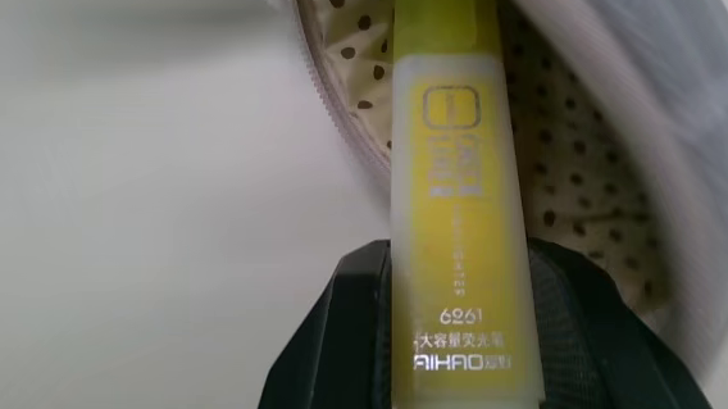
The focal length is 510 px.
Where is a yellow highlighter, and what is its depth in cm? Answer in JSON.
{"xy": [468, 389], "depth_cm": 7.7}
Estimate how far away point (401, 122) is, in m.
0.102
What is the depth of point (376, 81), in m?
0.123
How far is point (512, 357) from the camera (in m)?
0.079
